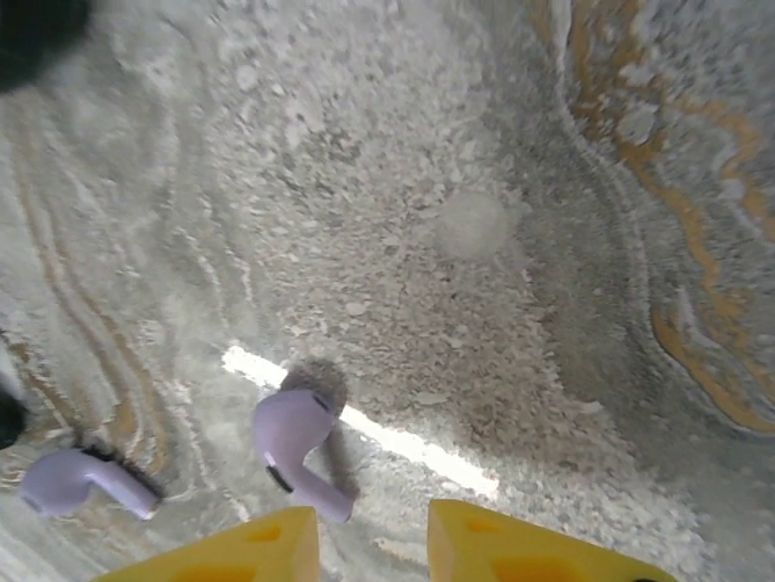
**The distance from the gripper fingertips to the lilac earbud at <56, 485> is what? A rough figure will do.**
Approximately 8 centimeters

